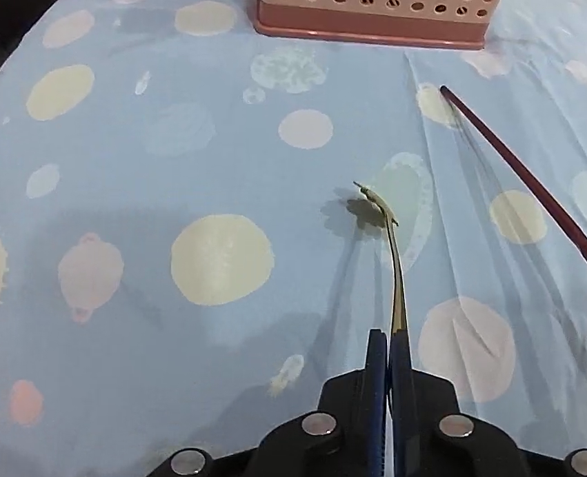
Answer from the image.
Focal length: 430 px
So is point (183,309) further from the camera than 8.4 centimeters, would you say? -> yep
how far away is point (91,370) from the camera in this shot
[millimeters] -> Maybe 160 millimeters.
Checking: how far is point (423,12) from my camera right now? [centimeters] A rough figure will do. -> That's 27 centimeters.
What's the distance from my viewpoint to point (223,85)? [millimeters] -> Somewhere near 248 millimeters.
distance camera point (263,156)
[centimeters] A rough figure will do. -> 22 centimeters.
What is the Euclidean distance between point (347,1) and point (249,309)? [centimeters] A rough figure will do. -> They're about 21 centimeters apart.
